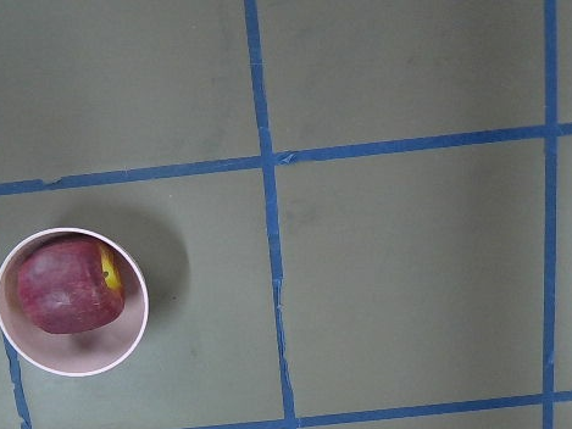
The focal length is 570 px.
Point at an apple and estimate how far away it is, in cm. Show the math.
Location: (71, 291)
Edge pixels: (18, 297), (119, 272)
Span in the image = sqrt((119 - 18)^2 + (297 - 272)^2) = 104 px
Real span ≈ 7.8 cm
Depth = focal length * real span / span in the image = 570 * 7.8 / 104 = 42.8 cm
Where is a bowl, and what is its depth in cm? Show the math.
Location: (93, 352)
Edge pixels: (71, 228), (71, 375)
Span in the image = 375 - 228 = 147 px
Real span ≈ 12.0 cm
Depth = focal length * real span / span in the image = 570 * 12.0 / 147 = 46.5 cm
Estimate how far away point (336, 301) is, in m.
0.497
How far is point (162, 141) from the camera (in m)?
0.469
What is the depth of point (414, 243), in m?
0.486
